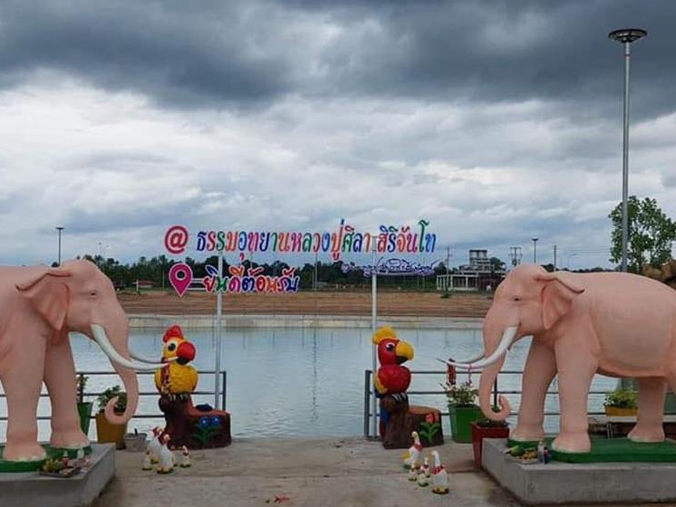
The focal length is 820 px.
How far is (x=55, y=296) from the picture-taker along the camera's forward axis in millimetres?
6696

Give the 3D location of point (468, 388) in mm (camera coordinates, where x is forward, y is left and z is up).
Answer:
(9727, -1550, -1615)

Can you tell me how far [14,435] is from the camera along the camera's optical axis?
6.52 metres

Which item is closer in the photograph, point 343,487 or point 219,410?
point 343,487

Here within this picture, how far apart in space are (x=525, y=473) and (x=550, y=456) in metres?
0.43

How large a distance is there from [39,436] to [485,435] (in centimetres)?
631

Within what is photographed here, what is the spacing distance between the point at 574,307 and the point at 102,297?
13.2 feet

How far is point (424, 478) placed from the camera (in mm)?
7247

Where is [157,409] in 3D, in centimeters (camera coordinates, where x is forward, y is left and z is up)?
(1421, 315, -272)

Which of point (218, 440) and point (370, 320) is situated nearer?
point (218, 440)

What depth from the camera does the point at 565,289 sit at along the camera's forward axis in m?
6.85

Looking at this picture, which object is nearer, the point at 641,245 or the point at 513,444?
the point at 513,444

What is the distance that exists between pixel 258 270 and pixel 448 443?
10.2 ft

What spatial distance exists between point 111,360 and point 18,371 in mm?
723

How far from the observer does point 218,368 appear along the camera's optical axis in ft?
32.7

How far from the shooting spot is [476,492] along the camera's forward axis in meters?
7.08

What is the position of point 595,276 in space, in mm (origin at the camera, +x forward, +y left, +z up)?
(7376, -2326, -209)

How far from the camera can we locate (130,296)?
47.9 m

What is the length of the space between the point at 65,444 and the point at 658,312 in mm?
5229

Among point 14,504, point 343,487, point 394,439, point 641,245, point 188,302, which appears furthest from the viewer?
point 188,302

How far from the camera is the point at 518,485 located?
668 cm

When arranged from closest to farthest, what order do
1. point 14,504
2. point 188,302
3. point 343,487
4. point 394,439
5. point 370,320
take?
point 14,504 → point 343,487 → point 394,439 → point 370,320 → point 188,302

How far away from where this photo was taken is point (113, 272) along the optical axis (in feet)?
176
